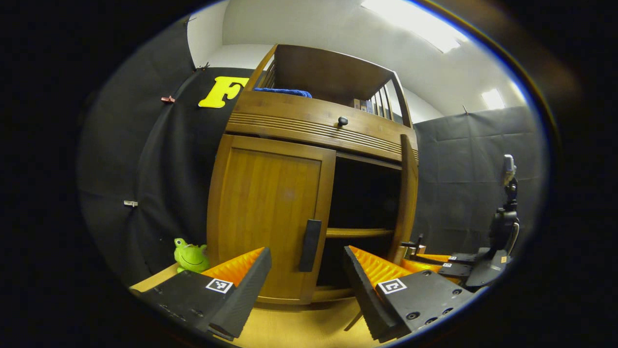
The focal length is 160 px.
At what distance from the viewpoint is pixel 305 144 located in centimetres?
35.6

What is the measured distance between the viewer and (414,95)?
1.739m

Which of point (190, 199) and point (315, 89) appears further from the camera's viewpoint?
point (315, 89)

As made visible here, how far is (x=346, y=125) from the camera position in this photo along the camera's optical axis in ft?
1.232

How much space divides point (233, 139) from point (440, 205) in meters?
1.256

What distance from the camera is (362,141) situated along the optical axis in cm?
37.3

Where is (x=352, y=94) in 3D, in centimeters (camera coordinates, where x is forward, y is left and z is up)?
(76.0, -24.8, 51.7)

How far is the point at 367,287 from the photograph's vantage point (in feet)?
0.222

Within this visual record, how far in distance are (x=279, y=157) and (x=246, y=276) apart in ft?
0.925

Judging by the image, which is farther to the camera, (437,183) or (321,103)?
(437,183)

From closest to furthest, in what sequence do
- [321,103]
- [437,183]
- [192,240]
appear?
[321,103]
[192,240]
[437,183]

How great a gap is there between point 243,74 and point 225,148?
2.904 ft

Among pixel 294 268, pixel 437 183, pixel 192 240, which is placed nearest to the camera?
pixel 294 268

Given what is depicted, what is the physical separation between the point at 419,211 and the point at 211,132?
1485 millimetres

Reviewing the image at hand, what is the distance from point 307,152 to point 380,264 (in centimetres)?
28.9

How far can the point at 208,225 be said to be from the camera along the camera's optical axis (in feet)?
0.898

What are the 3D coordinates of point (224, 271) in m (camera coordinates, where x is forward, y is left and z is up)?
(0.082, 0.063, -0.083)

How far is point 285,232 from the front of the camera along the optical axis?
31.5 cm

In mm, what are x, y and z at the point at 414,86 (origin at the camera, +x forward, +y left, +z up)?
(1609, -1626, 1540)

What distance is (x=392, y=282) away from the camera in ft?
0.204

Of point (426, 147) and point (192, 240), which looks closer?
point (192, 240)

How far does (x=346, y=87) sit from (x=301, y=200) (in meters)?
0.749

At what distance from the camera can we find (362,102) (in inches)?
27.22
